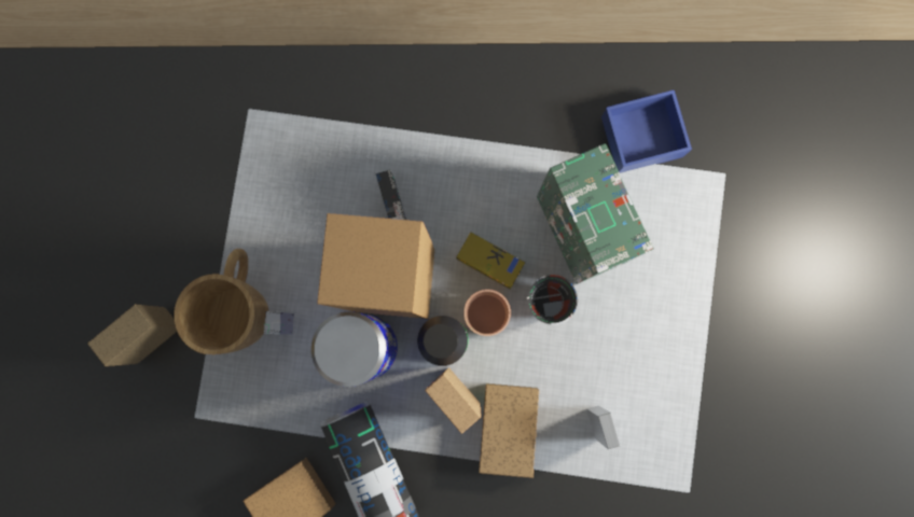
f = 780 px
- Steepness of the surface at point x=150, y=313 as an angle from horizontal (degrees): 89
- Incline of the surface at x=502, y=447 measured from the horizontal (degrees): 0
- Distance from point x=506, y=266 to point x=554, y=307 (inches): 2.7
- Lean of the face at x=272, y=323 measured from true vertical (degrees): 90
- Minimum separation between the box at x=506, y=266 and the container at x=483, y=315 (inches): 0.5
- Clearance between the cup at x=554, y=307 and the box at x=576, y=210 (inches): 0.4
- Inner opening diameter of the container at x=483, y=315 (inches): 1.7
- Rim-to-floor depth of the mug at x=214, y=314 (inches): 2.8
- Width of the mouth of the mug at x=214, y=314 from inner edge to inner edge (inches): 2.7
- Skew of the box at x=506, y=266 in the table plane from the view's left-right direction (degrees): 30
